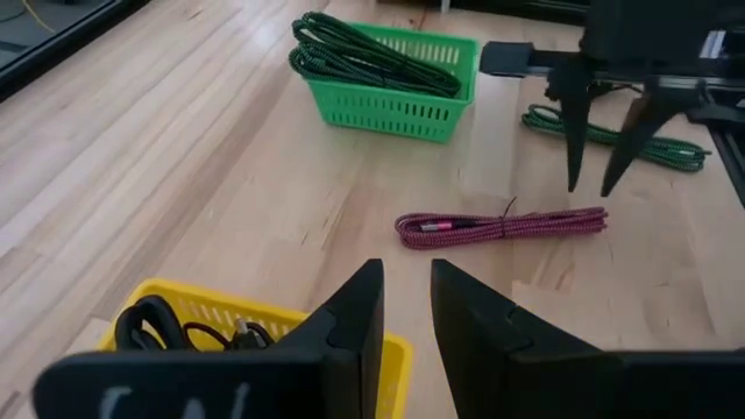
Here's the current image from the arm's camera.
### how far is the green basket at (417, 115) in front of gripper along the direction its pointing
Close to 25.4 cm.

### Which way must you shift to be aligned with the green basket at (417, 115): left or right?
Going by the photo, right.

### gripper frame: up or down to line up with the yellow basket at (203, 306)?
Move down.

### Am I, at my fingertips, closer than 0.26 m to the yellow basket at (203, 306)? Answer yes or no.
Yes.

